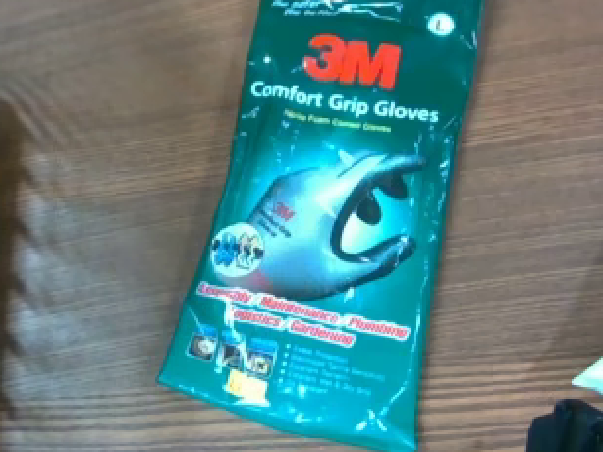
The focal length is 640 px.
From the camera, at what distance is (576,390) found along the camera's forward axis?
344mm

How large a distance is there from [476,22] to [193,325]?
245mm

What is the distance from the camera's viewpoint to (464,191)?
14.90 inches

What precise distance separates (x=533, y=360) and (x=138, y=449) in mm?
220

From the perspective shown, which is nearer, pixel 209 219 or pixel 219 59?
pixel 209 219

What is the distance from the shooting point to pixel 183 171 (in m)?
0.399

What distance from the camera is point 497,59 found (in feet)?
1.310

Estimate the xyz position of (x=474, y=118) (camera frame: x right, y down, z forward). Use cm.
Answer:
(10.2, -6.4, 39.0)

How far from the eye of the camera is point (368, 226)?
36.1cm

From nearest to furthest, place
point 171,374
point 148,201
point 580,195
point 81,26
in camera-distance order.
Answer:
point 171,374 → point 580,195 → point 148,201 → point 81,26

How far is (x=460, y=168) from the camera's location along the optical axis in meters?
0.383

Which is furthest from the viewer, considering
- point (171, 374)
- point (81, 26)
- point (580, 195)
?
point (81, 26)

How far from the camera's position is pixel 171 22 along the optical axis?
43.0 cm

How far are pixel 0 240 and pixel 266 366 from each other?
0.195 meters

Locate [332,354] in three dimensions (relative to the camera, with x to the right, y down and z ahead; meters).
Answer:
(0.016, 0.068, 0.341)

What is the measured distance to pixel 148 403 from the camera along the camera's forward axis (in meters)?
0.361

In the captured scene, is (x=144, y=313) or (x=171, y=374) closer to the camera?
(x=171, y=374)

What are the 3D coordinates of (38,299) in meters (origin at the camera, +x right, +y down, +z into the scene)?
(-0.164, 0.046, 0.384)

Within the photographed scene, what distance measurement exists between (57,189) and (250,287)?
151 mm

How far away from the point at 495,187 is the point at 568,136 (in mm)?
52

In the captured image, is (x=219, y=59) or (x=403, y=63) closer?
(x=403, y=63)

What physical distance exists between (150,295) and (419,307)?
0.511 feet

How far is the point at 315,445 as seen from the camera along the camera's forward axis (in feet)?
1.138
